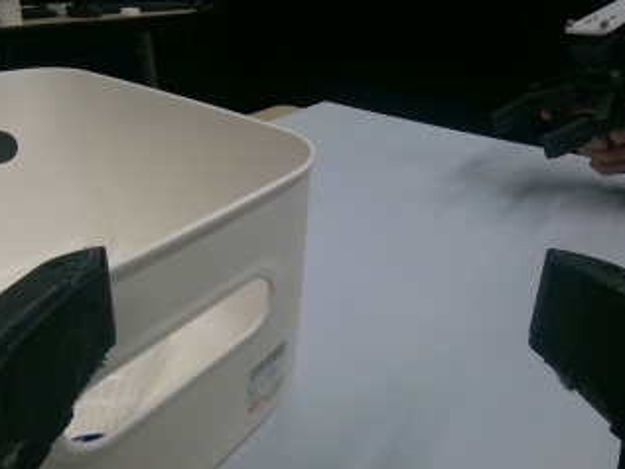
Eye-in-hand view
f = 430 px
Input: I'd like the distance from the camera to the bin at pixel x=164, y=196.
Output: 28.3 cm.
